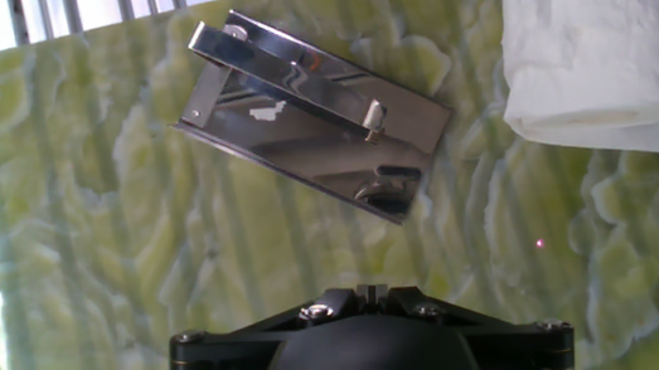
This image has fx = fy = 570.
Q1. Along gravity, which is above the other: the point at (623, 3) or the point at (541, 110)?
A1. The point at (623, 3)

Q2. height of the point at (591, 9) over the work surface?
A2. 0.098 meters

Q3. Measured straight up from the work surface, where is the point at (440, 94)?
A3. 0.000 meters

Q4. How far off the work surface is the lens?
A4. 0.420 meters

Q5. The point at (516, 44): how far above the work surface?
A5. 0.062 meters

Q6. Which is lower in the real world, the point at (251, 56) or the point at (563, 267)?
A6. The point at (563, 267)

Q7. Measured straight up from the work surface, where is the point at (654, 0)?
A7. 0.094 meters

